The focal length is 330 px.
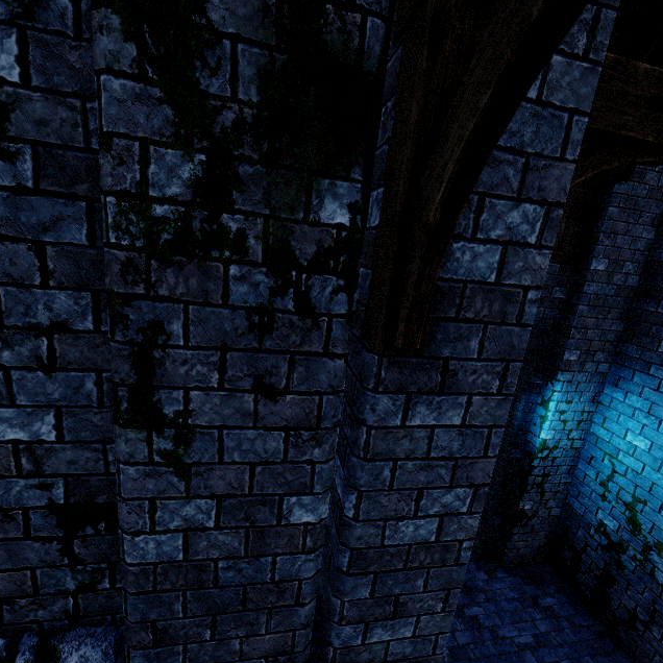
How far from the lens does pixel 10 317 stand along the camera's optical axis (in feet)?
4.84

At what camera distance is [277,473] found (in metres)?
1.60

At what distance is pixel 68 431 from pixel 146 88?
5.16 feet

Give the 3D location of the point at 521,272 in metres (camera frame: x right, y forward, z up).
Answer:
(0.89, 1.56, 0.27)

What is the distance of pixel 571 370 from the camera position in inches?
221

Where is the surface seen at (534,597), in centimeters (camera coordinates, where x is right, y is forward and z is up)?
(368, 603, -483)

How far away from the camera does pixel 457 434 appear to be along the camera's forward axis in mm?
1743

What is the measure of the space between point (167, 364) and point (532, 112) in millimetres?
1827

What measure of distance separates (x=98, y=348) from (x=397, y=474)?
160cm

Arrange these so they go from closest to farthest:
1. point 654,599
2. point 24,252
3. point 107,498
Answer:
point 24,252, point 107,498, point 654,599

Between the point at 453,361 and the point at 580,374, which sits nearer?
the point at 453,361

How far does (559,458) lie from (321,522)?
6187 mm

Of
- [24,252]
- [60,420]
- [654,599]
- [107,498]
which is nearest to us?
[24,252]

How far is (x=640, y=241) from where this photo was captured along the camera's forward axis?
5.19 metres

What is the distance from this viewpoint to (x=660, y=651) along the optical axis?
4909mm

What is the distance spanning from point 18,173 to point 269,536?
1958 millimetres

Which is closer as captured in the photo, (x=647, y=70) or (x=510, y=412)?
(x=647, y=70)

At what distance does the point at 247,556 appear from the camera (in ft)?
5.57

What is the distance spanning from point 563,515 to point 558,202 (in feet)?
24.5

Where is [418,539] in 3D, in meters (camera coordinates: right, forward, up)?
(0.49, 1.89, -1.18)

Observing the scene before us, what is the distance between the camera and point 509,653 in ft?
16.8

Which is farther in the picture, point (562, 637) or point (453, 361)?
point (562, 637)

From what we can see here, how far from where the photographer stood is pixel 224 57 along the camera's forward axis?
1136mm
